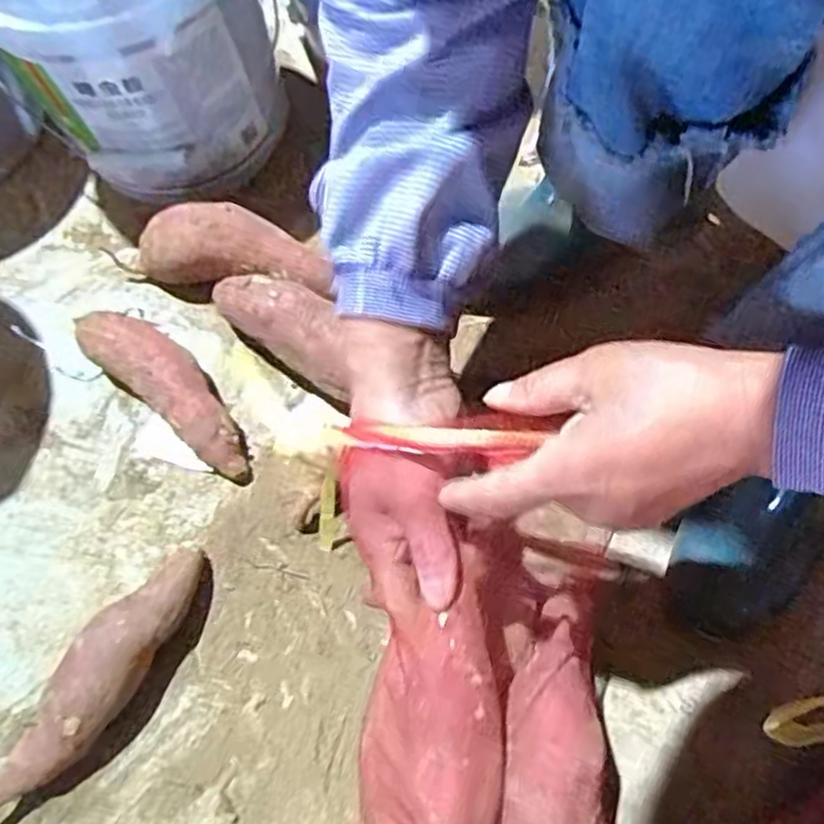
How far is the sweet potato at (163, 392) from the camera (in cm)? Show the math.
Endpoints: (75, 319), (250, 476)
Actual size ≈ 16.8 cm
Apparent size = √((250 - 75)² + (476 - 319)²) = 235 px
Focal length ≈ 700 px
Depth = focal length · actual size / apparent size = 700 · 16.8 / 235 = 50.0 cm
